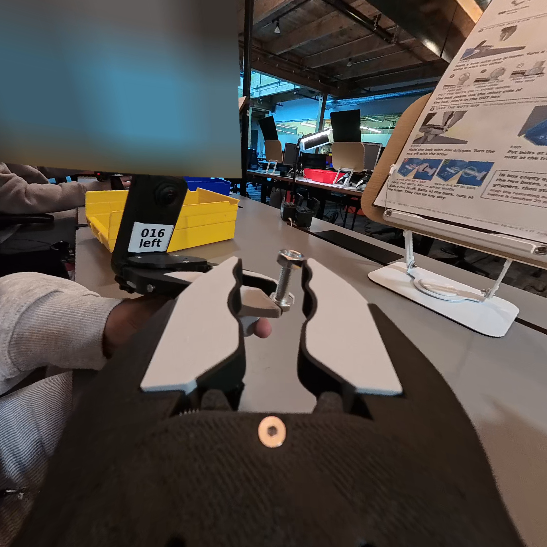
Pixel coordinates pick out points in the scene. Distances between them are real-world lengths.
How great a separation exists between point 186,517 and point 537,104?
518 mm

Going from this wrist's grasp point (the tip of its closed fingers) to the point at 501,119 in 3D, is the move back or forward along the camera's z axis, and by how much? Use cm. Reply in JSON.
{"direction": "forward", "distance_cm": 17.7}

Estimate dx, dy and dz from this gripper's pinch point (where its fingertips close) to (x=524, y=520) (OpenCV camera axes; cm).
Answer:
(17.7, 18.0, 1.6)

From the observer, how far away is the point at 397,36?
4.466 metres

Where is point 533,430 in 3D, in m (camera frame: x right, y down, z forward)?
(0.248, 0.150, 0.219)

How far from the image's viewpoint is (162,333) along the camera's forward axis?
3.09 inches

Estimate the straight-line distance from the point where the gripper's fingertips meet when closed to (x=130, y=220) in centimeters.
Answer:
14.2

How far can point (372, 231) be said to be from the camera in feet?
10.975

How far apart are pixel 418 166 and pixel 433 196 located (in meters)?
0.063

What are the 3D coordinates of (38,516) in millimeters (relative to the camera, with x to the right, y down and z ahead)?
(-43, 44, 42)

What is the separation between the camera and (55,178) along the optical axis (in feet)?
3.004

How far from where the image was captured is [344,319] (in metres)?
0.087

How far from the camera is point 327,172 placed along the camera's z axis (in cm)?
229.2

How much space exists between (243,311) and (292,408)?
130 millimetres

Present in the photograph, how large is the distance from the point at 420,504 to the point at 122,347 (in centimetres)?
8.4

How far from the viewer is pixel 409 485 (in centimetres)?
4.3

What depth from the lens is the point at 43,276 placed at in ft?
0.776

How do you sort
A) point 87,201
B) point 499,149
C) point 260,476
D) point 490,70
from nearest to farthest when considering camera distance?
point 260,476, point 499,149, point 490,70, point 87,201

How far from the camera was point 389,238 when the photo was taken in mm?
3043

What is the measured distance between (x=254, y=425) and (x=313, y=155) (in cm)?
392.2

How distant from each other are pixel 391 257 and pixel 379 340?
0.592 meters

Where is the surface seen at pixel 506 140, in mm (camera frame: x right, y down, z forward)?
(319, -182, 314)

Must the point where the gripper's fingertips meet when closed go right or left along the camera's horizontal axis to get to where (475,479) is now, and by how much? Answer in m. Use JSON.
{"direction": "right", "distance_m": 0.042}

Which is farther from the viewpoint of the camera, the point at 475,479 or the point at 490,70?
the point at 490,70

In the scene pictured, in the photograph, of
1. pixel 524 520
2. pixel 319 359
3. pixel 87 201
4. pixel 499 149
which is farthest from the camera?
pixel 87 201

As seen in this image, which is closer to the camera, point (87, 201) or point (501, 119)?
point (501, 119)

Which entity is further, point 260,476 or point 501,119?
point 501,119
